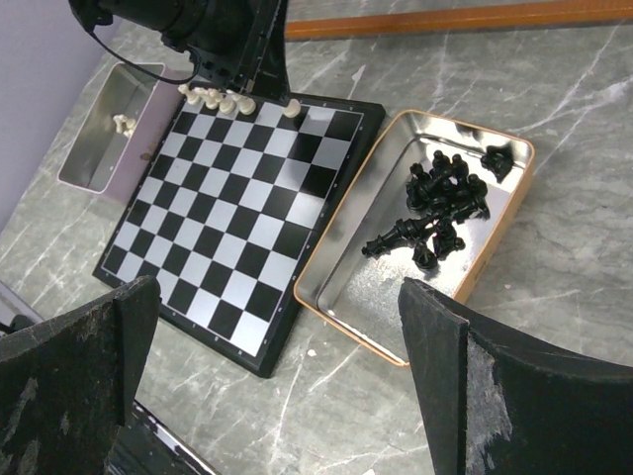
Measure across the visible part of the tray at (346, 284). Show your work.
True span ≈ 20.3 cm
Opposite edges: (353, 337), (474, 126)
Span in pixels = √((474 - 353)² + (337 - 126)²) = 243 px
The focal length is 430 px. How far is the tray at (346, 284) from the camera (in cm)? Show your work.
Distance from the camera = focal length × true span / span in pixels = 430 × 20.3 / 243 = 35.9 cm
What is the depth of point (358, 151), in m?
0.414
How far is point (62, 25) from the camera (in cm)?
69.3
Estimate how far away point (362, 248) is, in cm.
39.3
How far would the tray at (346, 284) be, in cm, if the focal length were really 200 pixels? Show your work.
Distance from the camera = focal length × true span / span in pixels = 200 × 20.3 / 243 = 16.7 cm
